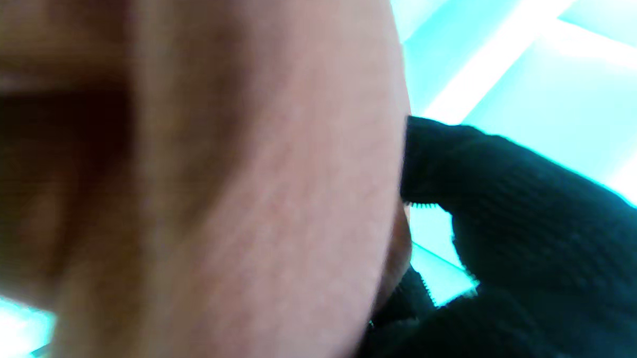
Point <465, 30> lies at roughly 45 cm from the camera.
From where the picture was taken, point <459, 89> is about 45 cm away.
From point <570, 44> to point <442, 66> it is 19 cm.
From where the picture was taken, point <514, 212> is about 6 cm away.
